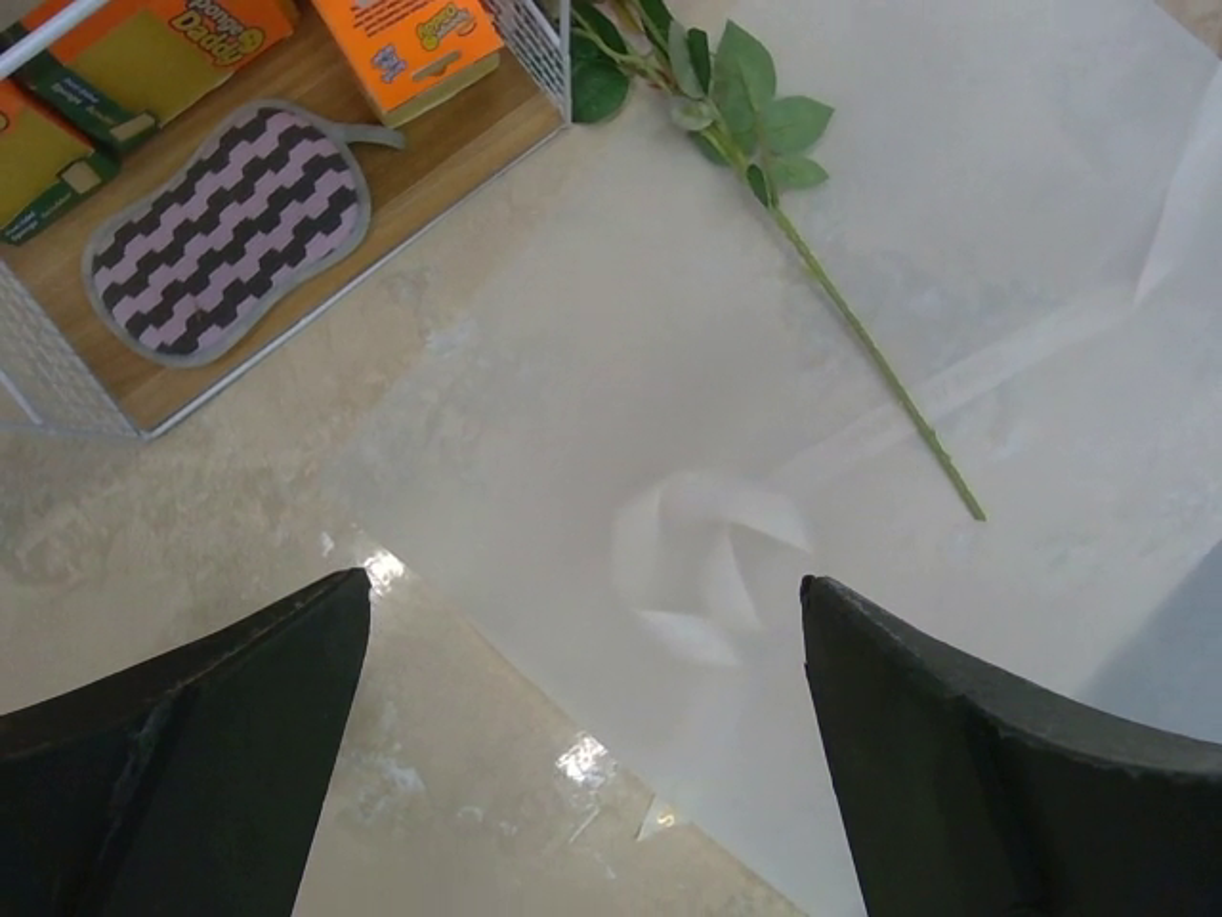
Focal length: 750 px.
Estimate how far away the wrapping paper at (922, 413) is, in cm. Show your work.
True span: about 44.5 cm
Endpoints: (608, 146), (1159, 615)
Apparent span = sqrt((1159 - 608)^2 + (615 - 146)^2) = 724 px
Distance = focal length * true span / apparent span = 750 * 44.5 / 724 = 46.1 cm
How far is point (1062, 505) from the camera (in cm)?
45.6
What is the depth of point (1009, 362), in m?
0.454
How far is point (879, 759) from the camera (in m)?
0.105
